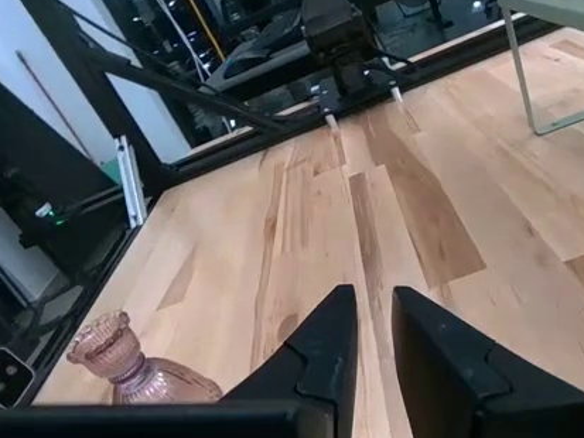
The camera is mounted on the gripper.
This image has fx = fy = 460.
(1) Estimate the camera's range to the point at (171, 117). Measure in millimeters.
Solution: ~3395 millimetres.
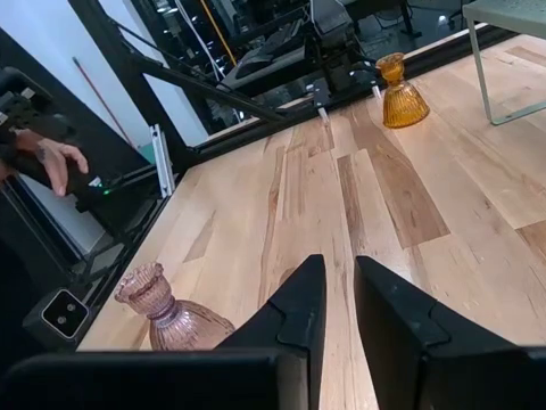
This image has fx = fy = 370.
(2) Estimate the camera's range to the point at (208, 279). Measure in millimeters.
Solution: ~415 millimetres.
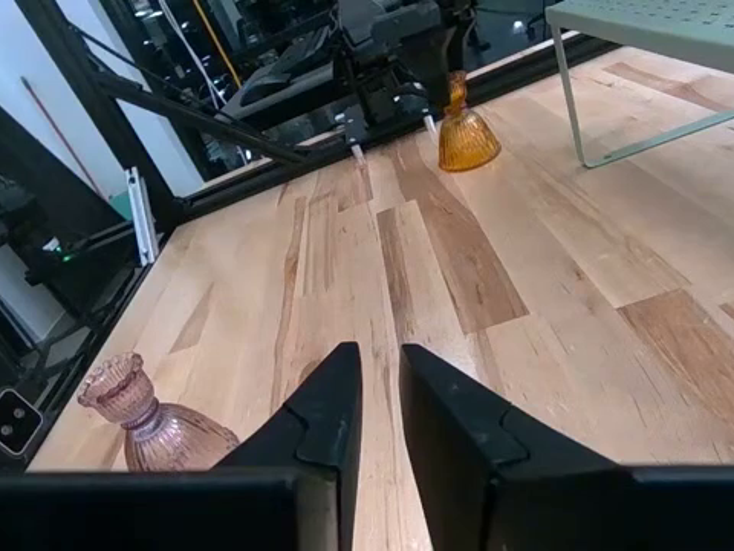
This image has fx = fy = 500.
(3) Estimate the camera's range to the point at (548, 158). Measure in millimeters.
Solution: ~493 millimetres.
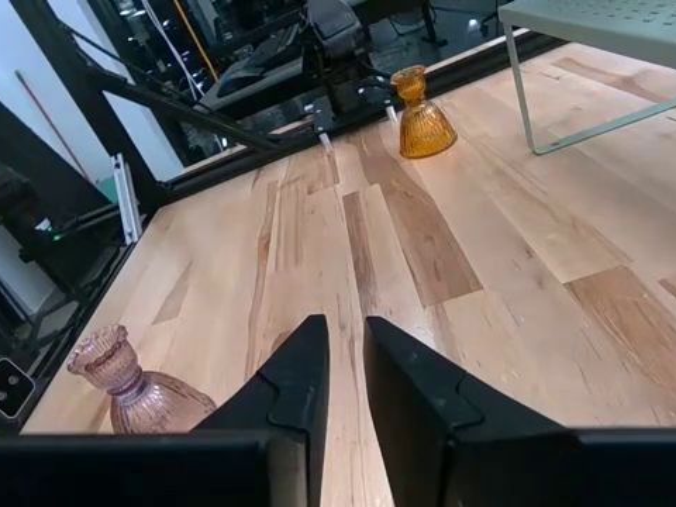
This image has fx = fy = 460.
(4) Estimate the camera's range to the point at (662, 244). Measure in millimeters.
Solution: ~303 millimetres.
